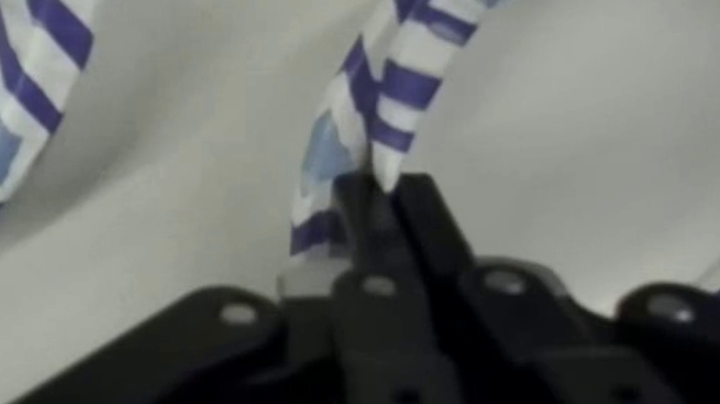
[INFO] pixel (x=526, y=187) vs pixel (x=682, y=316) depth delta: 102 mm.
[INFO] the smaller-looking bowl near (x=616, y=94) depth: 223 mm.
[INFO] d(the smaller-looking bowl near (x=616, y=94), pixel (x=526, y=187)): 27 mm.
